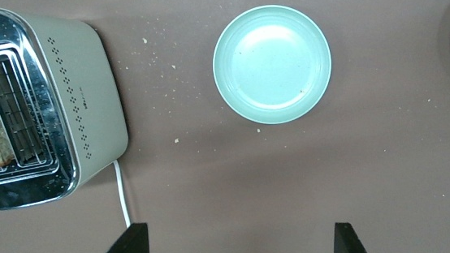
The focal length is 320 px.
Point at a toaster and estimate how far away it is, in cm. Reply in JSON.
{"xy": [63, 131], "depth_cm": 39.2}
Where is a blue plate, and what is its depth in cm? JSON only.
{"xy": [271, 58], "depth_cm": 54.4}
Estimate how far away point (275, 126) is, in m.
0.574
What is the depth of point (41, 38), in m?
0.382
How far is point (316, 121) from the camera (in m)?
0.572
